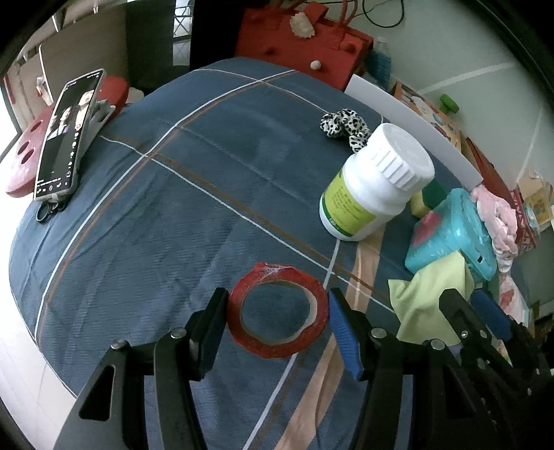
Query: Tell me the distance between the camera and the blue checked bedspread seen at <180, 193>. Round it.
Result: 17cm.
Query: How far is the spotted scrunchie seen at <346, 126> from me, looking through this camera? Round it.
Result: 22cm.
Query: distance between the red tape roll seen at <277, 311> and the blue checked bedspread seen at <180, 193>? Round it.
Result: 13cm.
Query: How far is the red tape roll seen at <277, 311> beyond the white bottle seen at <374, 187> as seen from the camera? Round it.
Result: 2cm.
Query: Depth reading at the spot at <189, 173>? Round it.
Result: 18cm.
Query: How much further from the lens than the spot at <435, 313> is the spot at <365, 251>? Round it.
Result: 6cm.
